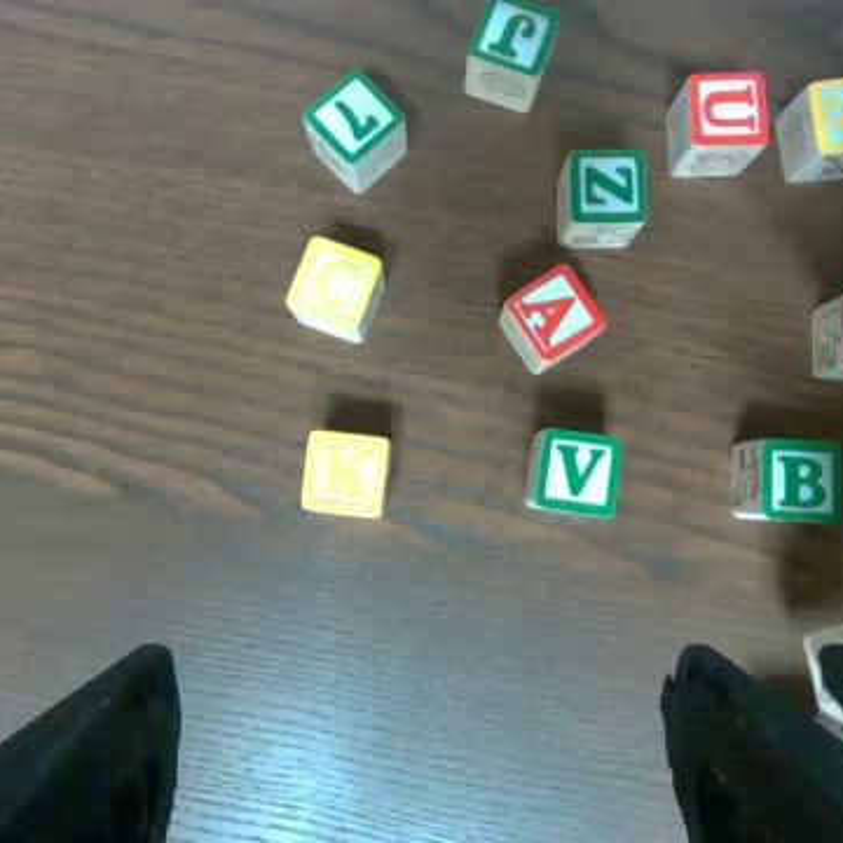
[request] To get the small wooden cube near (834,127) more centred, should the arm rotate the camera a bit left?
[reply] no
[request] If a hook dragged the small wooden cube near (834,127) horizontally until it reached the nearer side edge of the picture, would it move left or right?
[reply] right
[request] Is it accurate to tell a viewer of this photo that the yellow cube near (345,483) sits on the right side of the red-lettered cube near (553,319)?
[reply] no
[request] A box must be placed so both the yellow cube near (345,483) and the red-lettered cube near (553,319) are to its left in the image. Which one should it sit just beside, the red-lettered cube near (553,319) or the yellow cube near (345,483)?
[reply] the red-lettered cube
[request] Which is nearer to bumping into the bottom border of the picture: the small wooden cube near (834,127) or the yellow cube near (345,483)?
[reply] the yellow cube
